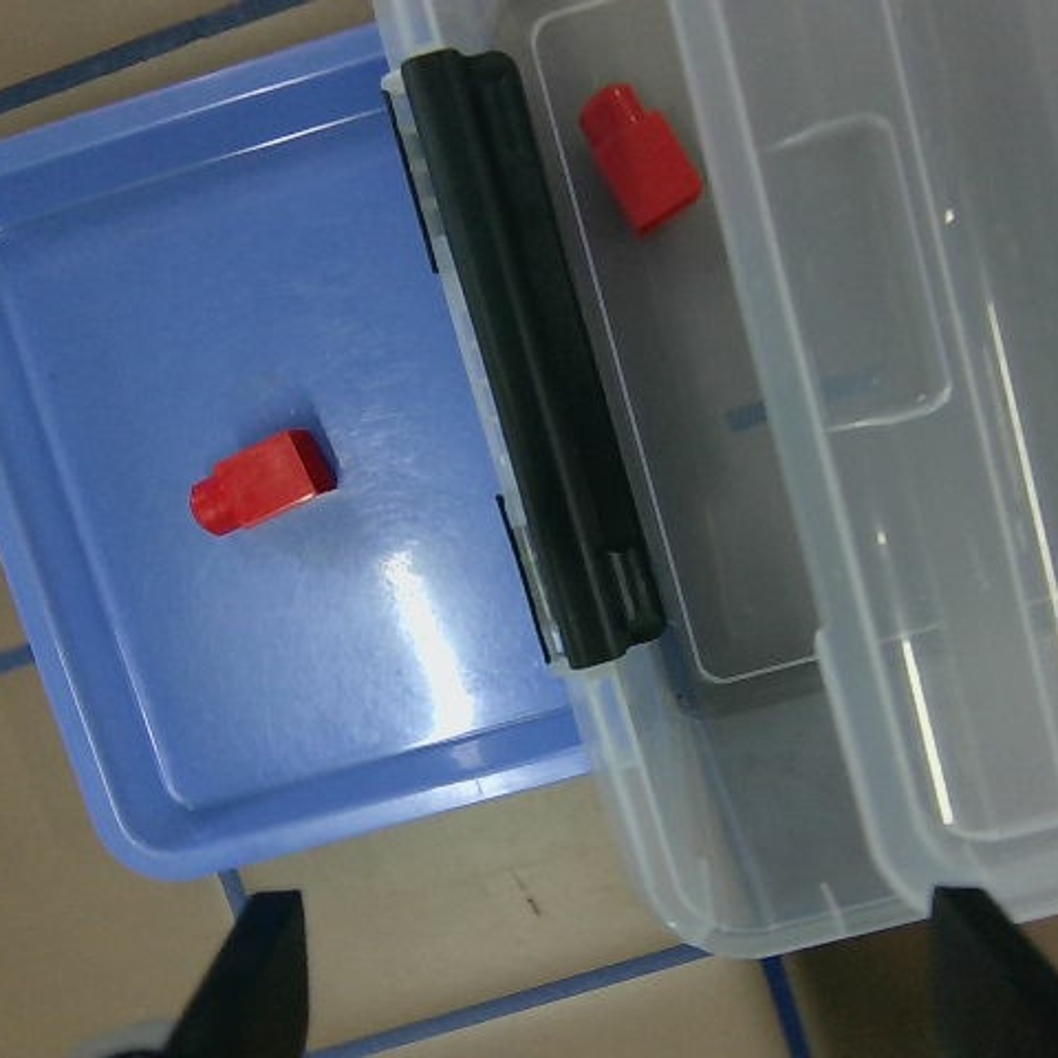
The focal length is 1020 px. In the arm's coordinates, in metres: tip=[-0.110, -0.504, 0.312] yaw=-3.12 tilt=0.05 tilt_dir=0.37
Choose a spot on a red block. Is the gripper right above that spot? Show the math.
Red block: pixel (281, 472)
Going straight down, the gripper lands at: (607, 669)
Error right in the picture ≈ -0.141 m
Error up in the picture ≈ 0.049 m
Picture right, in the arm's axes = (cos(yaw), sin(yaw)) = (cos(-3.12), sin(-3.12)) = (-1.000, -0.022)
Picture up, in the arm's axes = (-sin(yaw), cos(yaw)) = (0.022, -1.000)
Move = error right · picture right + error up · picture up = -0.141 · (-1.000, -0.022) + 0.049 · (0.022, -1.000) = (0.142, -0.046) m
Target = tip + move = (-0.110, -0.504) + (0.142, -0.046) = (0.032, -0.550) m
Length of the move = √(0.142² + (-0.046)²) = 0.149 m
Lined up (within 0.02 m)? 0.149 ≥ 0.02, so no
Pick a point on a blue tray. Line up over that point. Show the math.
Blue tray: pixel (181, 274)
Going straight down, the gripper lands at: (607, 669)
Error right in the picture ≈ -0.191 m
Error up in the picture ≈ 0.138 m
Picture right, in the arm's axes = (cos(yaw), sin(yaw)) = (cos(-3.12), sin(-3.12)) = (-1.000, -0.022)
Picture up, in the arm's axes = (-sin(yaw), cos(yaw)) = (0.022, -1.000)
Move = error right · picture right + error up · picture up = -0.191 · (-1.000, -0.022) + 0.138 · (0.022, -1.000) = (0.194, -0.134) m
Target = tip + move = (-0.110, -0.504) + (0.194, -0.134) = (0.084, -0.638) m
Length of the move = √(0.194² + (-0.134)²) = 0.236 m
Lined up before the move (within 0.02 m)? 0.236 ≥ 0.02, so no
